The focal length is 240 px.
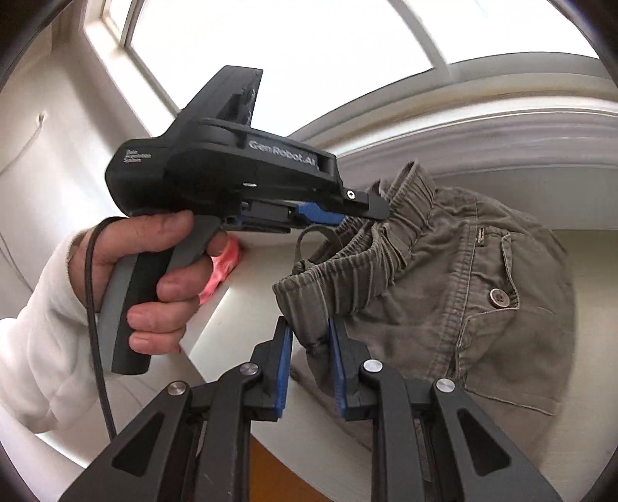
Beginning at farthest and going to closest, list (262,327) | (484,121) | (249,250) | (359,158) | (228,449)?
(249,250) → (262,327) → (359,158) → (484,121) → (228,449)

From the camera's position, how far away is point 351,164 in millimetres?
343

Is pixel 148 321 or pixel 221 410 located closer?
pixel 221 410

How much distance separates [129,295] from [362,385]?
4.40 inches

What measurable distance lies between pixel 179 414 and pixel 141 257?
3.08 inches

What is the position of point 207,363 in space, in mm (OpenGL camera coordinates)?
(-276, -280, -583)

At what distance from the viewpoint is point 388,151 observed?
295mm

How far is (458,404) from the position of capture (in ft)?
0.169

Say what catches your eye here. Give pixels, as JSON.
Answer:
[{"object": "table", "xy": [239, 309]}, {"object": "pants", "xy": [443, 270]}]

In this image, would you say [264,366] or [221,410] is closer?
[221,410]

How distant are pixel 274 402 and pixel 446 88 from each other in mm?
447

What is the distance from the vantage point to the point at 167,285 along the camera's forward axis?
10.2 cm

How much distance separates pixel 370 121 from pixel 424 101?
4.26 inches

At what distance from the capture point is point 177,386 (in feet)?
0.210

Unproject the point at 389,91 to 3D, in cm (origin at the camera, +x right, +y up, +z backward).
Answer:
(14.4, 29.7, -31.5)

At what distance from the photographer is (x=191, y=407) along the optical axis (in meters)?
0.061

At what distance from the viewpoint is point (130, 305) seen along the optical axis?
0.095 metres

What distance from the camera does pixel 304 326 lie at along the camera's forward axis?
0.116 meters
